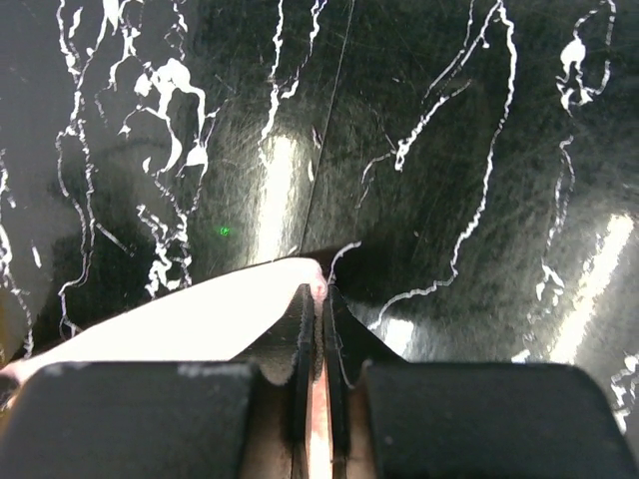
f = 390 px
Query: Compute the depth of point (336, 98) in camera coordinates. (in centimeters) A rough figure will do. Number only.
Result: 13
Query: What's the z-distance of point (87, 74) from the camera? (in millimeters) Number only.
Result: 155
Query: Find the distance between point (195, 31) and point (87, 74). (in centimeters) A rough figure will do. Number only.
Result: 5
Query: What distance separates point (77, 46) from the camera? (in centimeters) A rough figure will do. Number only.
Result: 15
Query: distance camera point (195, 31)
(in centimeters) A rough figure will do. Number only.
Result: 14
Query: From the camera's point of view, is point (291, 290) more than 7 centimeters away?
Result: yep
